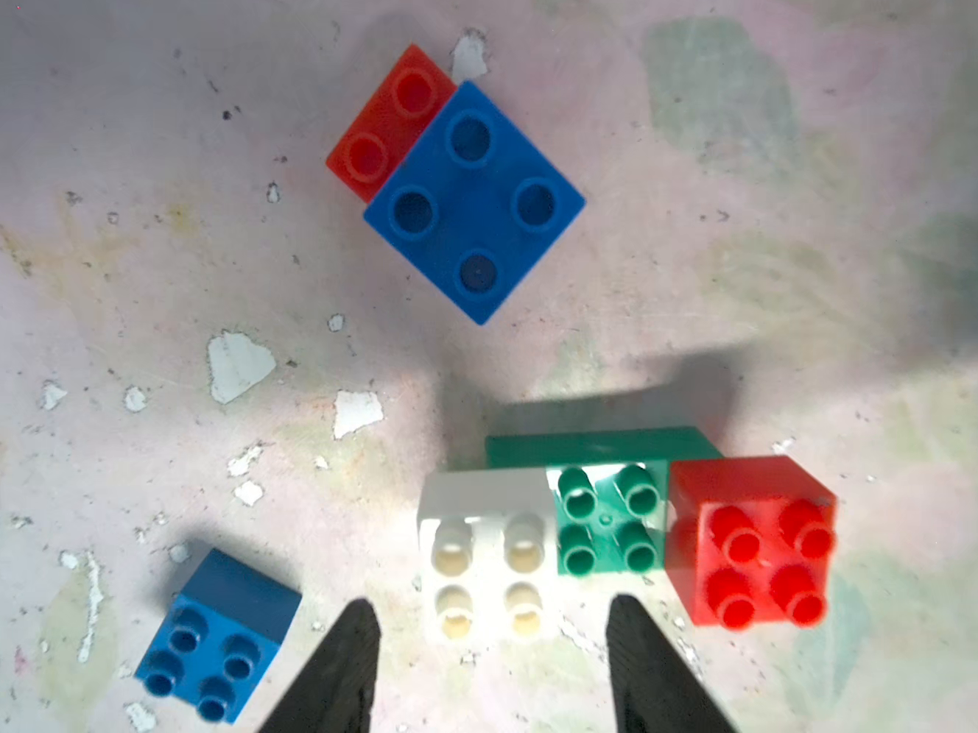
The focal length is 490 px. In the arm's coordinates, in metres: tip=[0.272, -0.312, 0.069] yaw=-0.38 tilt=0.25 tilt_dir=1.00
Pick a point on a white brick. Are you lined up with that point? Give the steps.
White brick: pixel (489, 510)
Where the gripper would land: (488, 547)
Offset right in the image ≈ 0.001 m
Offset up in the image ≈ 0.007 m
Image right, in the arm's axes = (cos(yaw), sin(yaw)) = (cos(-0.38), sin(-0.38)) = (0.929, -0.371)
Image up, in the arm's axes = (-sin(yaw), cos(yaw)) = (0.371, 0.929)
Move = offset right · image right + offset up · image up = 0.001 · (0.929, -0.371) + 0.007 · (0.371, 0.929) = (0.004, 0.006) m
New position = tip + move = (0.272, -0.312) + (0.004, 0.006) = (0.276, -0.306) m
Distance to move = √(0.004² + 0.006²) = 0.007 m
Lined up (within 0.02 m)? 0.007 < 0.02, so yes
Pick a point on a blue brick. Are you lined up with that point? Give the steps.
Blue brick: pixel (474, 207)
Where the gripper would land: (488, 547)
Offset right in the image ≈ -0.003 m
Offset up in the image ≈ 0.069 m
Image right, in the arm's axes = (cos(yaw), sin(yaw)) = (cos(-0.38), sin(-0.38)) = (0.929, -0.371)
Image up, in the arm's axes = (-sin(yaw), cos(yaw)) = (0.371, 0.929)
Move = offset right · image right + offset up · image up = -0.003 · (0.929, -0.371) + 0.069 · (0.371, 0.929) = (0.023, 0.065) m
New position = tip + move = (0.272, -0.312) + (0.023, 0.065) = (0.295, -0.247) m
Distance to move = √(0.023² + 0.065²) = 0.069 m
Lined up (within 0.02 m)? 0.069 ≥ 0.02, so no
